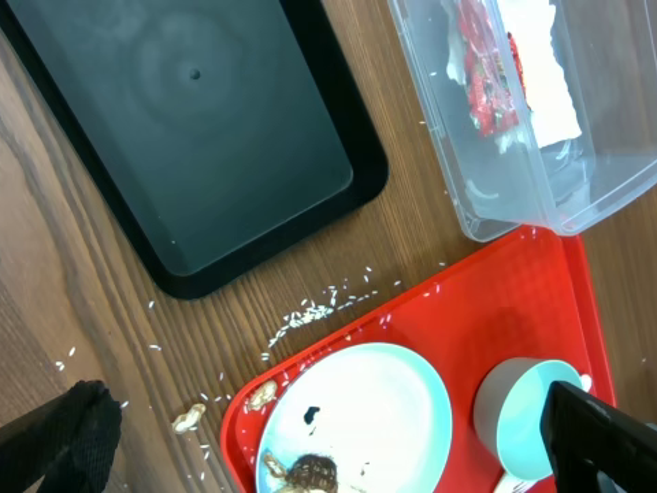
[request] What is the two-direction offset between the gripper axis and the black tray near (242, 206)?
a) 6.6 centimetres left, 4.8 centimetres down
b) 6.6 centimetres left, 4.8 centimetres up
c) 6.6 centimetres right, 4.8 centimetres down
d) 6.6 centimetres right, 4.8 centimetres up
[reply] a
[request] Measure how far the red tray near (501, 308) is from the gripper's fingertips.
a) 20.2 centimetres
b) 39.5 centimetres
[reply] b
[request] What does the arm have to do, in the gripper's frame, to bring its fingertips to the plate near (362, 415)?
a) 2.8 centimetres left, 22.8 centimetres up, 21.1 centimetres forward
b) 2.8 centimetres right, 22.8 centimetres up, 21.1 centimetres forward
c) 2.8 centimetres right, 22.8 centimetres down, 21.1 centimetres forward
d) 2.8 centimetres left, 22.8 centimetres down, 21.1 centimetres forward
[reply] c
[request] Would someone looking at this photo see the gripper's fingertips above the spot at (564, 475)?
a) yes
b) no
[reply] a
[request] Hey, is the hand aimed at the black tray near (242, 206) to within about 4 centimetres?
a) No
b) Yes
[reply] a
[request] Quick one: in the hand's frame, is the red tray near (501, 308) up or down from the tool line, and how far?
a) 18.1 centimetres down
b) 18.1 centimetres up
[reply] a
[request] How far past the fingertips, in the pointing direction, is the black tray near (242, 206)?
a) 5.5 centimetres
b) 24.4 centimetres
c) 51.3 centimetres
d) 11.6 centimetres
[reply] b
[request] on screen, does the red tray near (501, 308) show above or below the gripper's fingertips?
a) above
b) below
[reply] a
